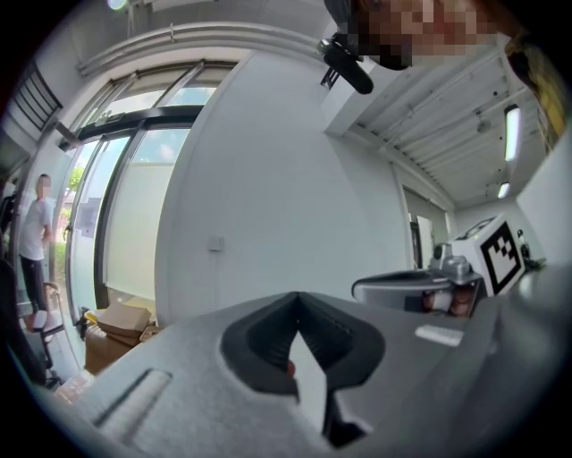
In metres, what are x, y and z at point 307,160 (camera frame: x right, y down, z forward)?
(0.145, -0.559, 1.035)

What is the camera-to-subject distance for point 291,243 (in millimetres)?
877

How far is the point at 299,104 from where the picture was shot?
3.804 feet

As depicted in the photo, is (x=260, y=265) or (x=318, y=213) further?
(x=318, y=213)

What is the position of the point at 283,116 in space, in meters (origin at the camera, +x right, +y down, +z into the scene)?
(-0.061, -1.052, 1.054)

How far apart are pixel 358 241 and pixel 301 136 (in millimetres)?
1050

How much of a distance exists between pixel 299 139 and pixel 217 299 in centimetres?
135.5

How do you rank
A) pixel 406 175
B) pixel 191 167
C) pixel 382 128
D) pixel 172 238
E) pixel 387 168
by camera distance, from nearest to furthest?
1. pixel 172 238
2. pixel 191 167
3. pixel 382 128
4. pixel 387 168
5. pixel 406 175

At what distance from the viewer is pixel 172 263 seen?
2.062ft

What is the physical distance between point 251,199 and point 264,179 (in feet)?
0.576

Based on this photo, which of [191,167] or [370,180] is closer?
[191,167]

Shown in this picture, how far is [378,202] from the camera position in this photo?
4.039ft

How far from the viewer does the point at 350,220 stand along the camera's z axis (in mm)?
1064

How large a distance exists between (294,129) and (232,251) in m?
1.146

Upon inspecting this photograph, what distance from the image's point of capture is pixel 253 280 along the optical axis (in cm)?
76.5

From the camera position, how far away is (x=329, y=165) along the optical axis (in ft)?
3.598

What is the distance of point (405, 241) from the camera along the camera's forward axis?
4.286 feet
